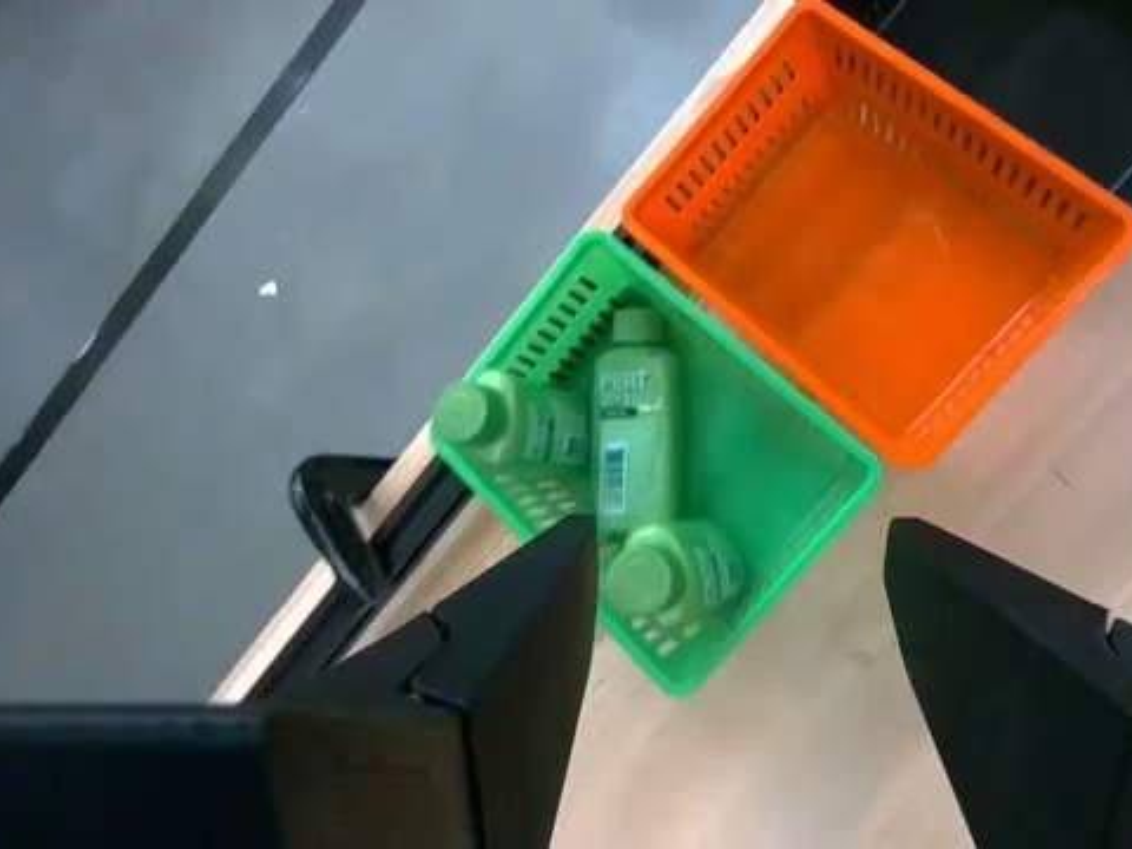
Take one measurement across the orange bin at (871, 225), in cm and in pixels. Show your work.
True size ≈ 15.0 cm
Opposite edges: (725, 91), (1029, 352)
Apparent size = √((1029 − 725)² + (352 − 91)²) = 401 px
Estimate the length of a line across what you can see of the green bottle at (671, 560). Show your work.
True size ≈ 3.2 cm
Opposite edges: (668, 525), (679, 624)
Apparent size = √((679 − 668)² + (624 − 525)²) = 100 px
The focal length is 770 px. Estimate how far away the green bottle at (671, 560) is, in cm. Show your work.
Depth = focal length × true size ÷ apparent size = 770 × 3.2 ÷ 100 = 24.6 cm
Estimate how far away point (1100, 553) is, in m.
0.290
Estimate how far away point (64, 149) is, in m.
1.740
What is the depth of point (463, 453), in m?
0.318
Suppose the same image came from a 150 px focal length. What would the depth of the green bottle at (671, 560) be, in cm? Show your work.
Depth = focal length × true size ÷ apparent size = 150 × 3.2 ÷ 100 = 4.8 cm
